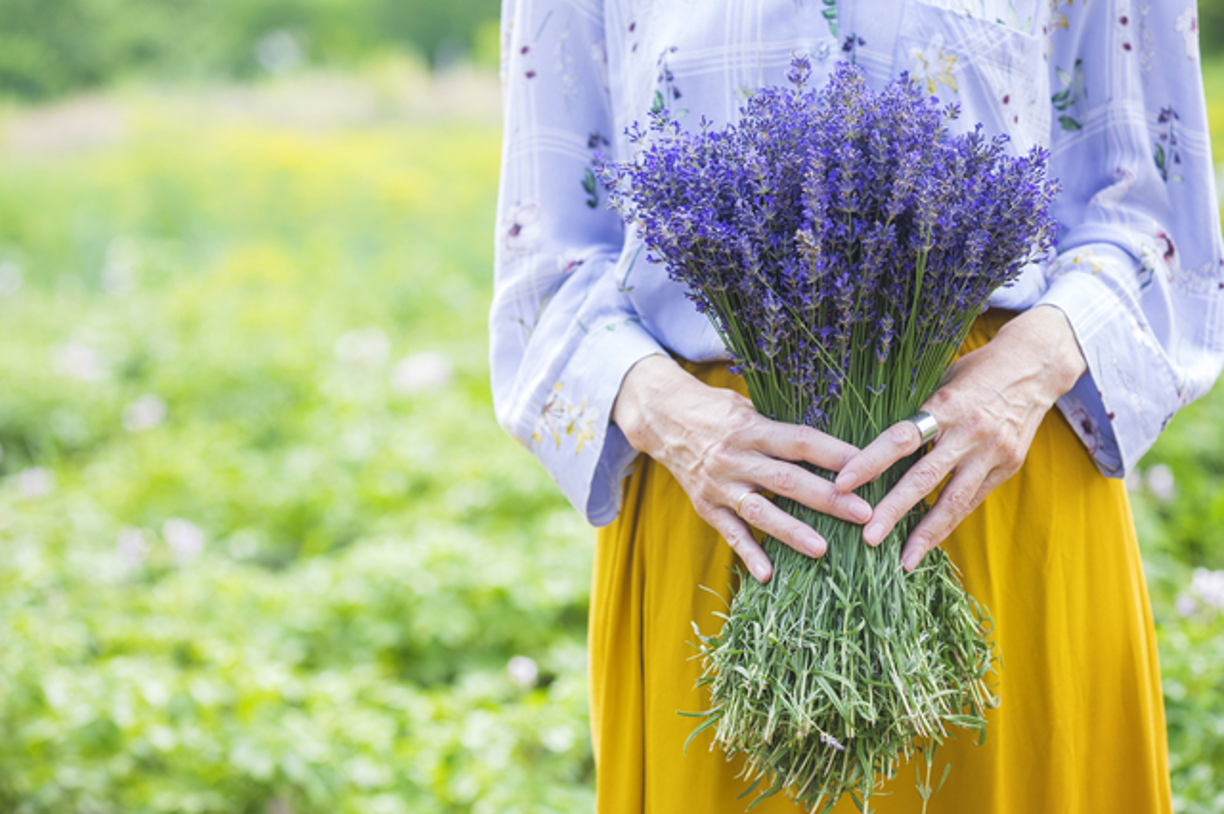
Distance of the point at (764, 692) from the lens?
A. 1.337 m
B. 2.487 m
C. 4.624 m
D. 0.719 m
D. 0.719 m

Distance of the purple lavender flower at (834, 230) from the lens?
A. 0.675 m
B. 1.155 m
A. 0.675 m

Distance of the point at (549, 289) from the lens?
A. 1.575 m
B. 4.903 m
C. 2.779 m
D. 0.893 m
D. 0.893 m

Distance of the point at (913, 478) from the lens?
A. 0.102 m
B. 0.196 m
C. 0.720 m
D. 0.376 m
C. 0.720 m

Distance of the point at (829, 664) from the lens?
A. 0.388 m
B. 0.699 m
B. 0.699 m

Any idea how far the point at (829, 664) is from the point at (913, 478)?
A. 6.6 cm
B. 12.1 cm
B. 12.1 cm

